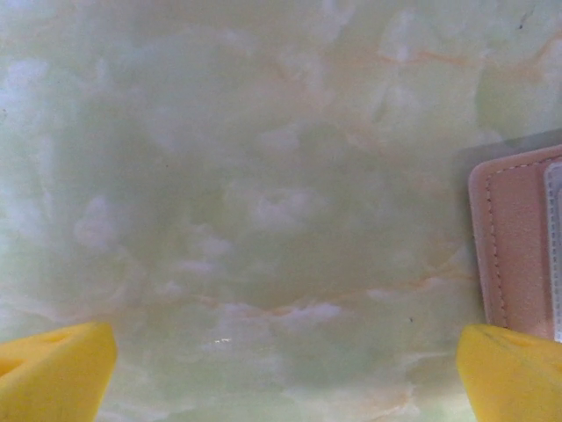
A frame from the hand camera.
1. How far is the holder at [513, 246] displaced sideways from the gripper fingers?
It's 2.4in to the right.
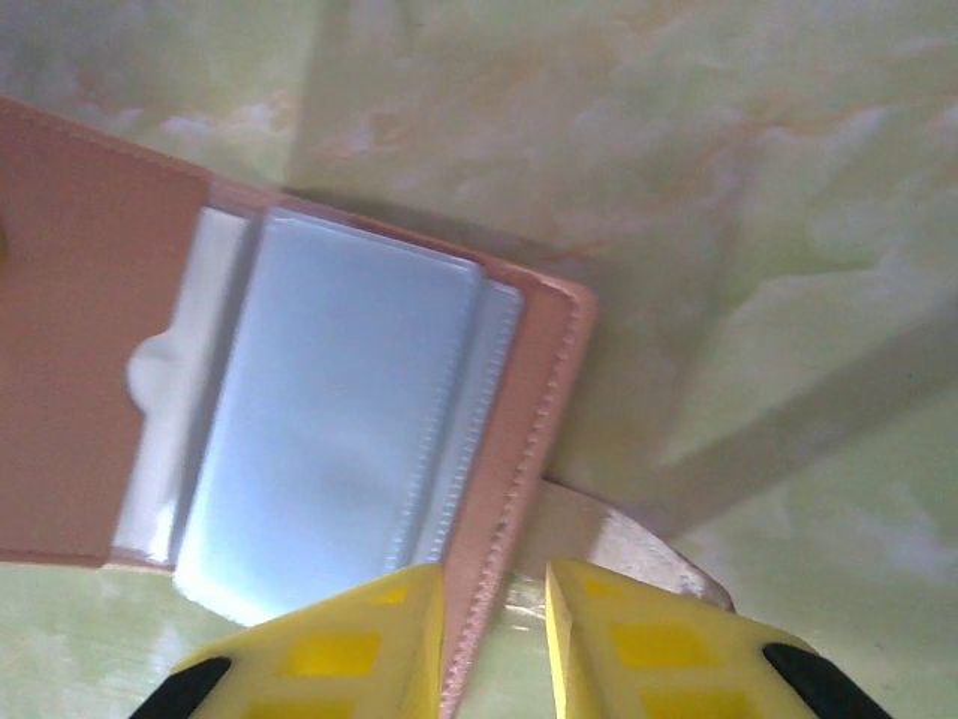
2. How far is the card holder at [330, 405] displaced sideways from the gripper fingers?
It's 1.4in to the left.
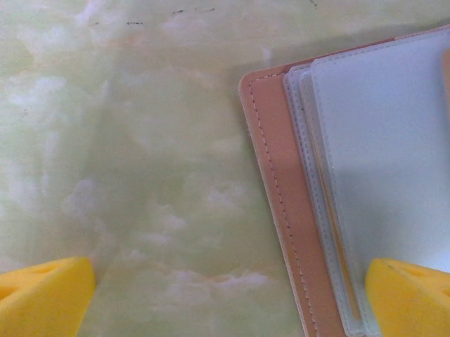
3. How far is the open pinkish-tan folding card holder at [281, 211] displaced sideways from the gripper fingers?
It's 0.7in to the right.
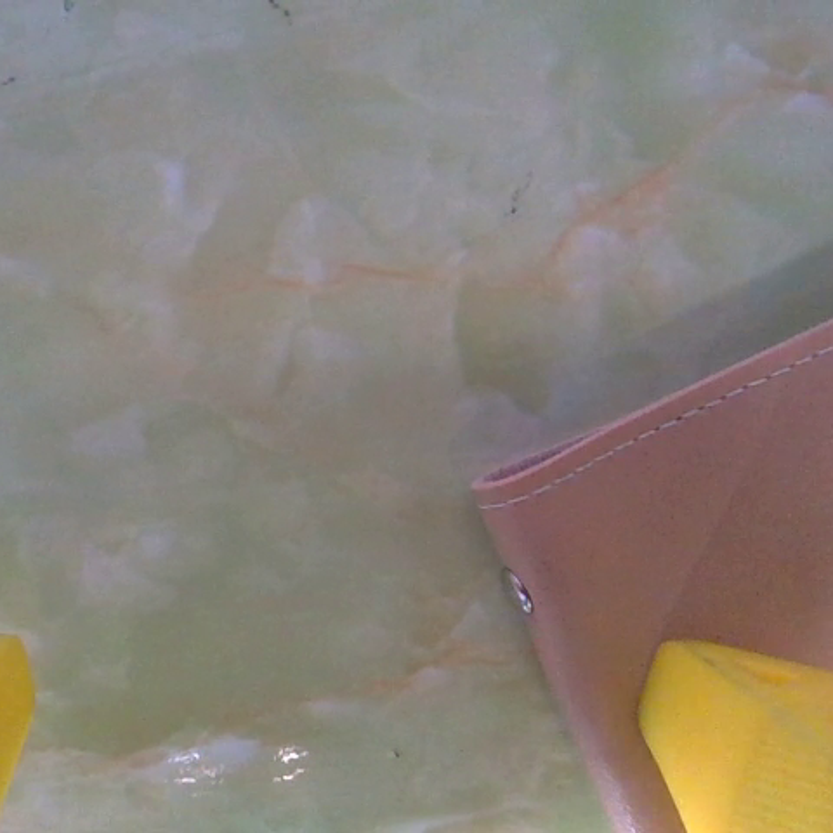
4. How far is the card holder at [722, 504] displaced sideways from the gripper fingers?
It's 1.9in to the right.
